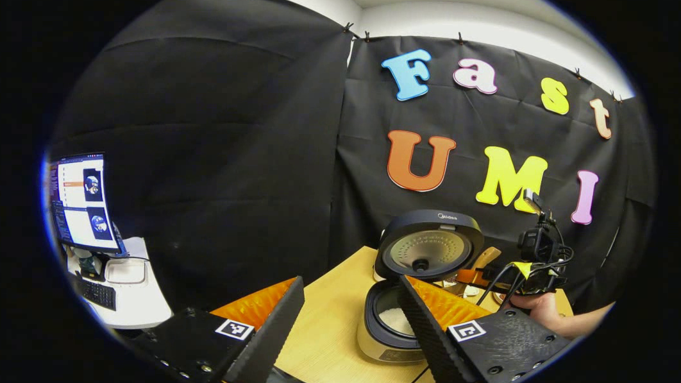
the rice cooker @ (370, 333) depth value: 27.8 centimetres
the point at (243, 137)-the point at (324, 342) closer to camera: the point at (324, 342)
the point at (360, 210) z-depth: 101.6 centimetres
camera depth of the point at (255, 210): 75.4 centimetres
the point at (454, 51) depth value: 68.8 centimetres
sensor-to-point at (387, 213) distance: 94.4 centimetres
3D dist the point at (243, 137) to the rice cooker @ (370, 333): 74.4 centimetres
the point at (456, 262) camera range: 38.6 centimetres
